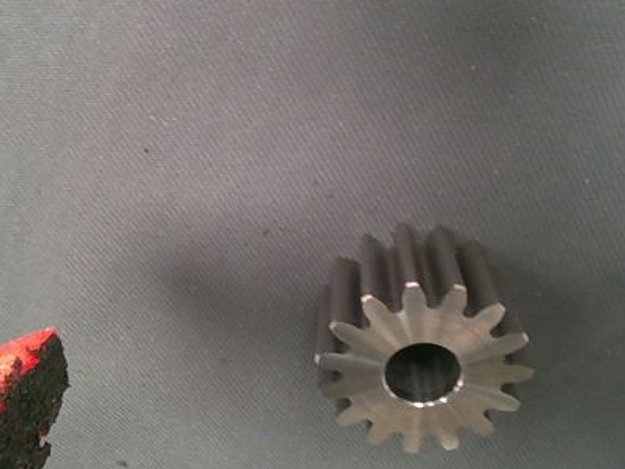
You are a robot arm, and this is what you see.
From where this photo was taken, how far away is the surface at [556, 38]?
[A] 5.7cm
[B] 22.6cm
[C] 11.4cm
C

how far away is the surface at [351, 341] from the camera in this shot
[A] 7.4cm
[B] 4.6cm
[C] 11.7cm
C

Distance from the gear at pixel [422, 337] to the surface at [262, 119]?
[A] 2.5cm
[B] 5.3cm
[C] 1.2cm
B

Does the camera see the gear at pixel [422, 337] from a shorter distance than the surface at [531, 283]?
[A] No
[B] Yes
B

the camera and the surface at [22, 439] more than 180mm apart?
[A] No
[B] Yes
A

